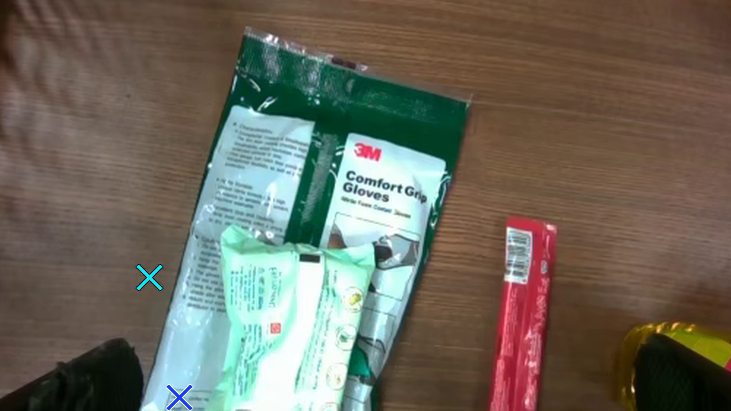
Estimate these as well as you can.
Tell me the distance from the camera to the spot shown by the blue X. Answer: 25.1 centimeters
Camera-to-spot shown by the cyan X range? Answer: 27.4 centimeters
